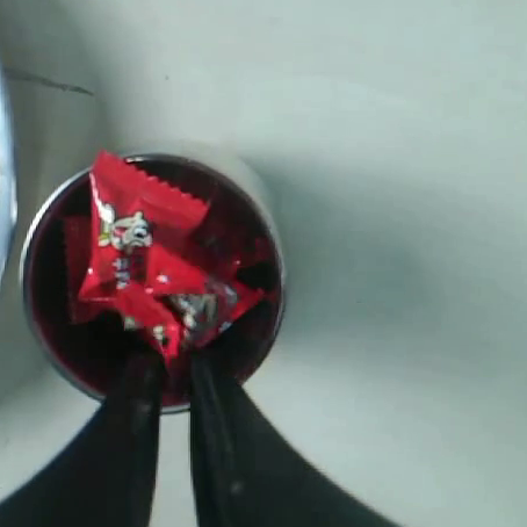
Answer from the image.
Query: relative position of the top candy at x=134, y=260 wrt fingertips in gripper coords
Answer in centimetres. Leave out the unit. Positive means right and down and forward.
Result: [-0.9, -2.3, 1.7]
